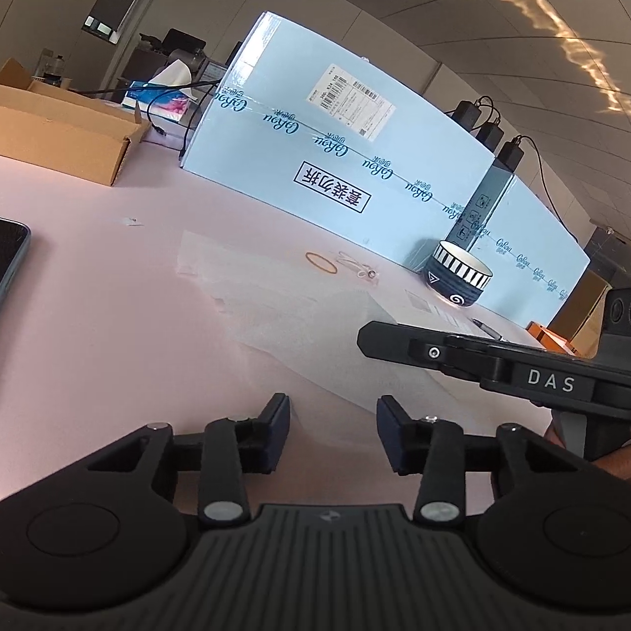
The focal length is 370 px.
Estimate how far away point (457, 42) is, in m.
2.989
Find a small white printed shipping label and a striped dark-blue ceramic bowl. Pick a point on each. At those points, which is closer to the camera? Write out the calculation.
Small white printed shipping label: pixel (358, 106), depth ≈ 51.2 cm
Striped dark-blue ceramic bowl: pixel (454, 271), depth ≈ 58.7 cm
Compare the depths: 51.2 < 58.7
Answer: small white printed shipping label
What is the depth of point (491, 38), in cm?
251.0
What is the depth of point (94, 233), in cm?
21.8
